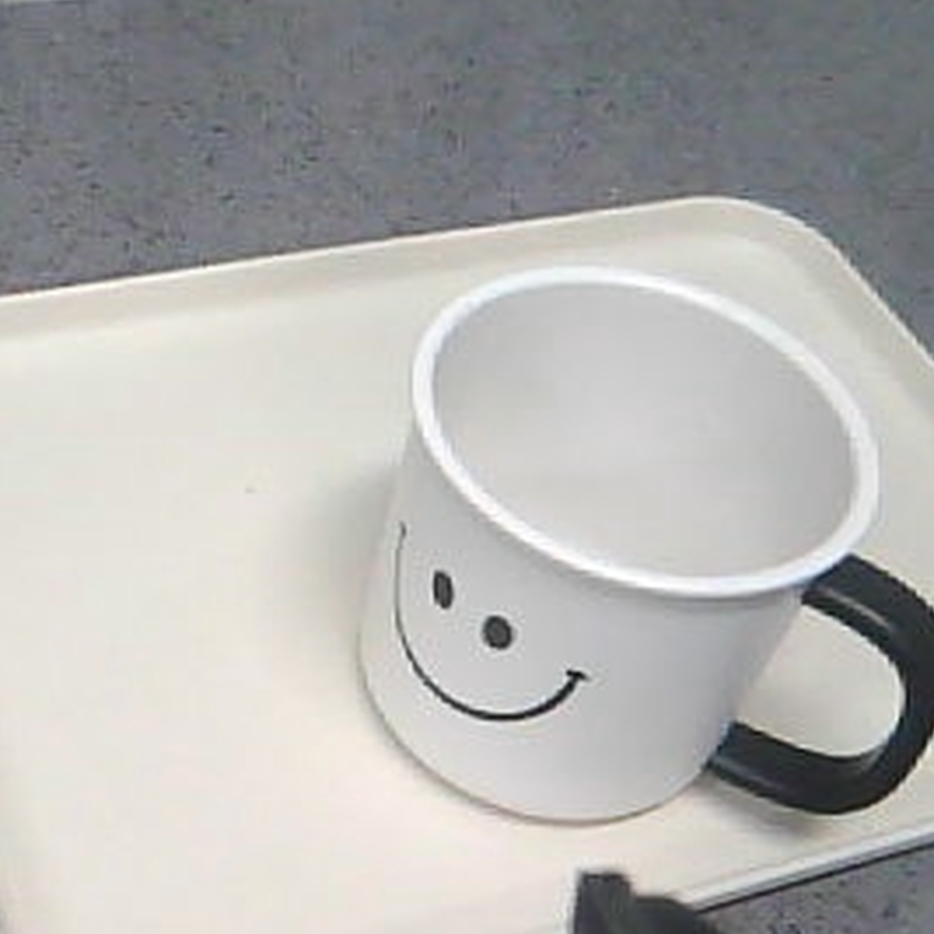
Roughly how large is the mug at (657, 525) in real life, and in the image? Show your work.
True size ≈ 11.1 cm
Edges: (657, 278), (657, 802)
Apparent size = 802 − 278 = 524 px
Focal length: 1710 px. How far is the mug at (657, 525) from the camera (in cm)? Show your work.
Depth = focal length × true size ÷ apparent size = 1710 × 11.1 ÷ 524 = 36.2 cm
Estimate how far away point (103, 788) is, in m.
0.365
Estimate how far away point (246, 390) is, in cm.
45.5
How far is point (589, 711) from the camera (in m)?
0.338
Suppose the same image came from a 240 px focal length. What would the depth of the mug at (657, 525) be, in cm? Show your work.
Depth = focal length × true size ÷ apparent size = 240 × 11.1 ÷ 524 = 5.1 cm
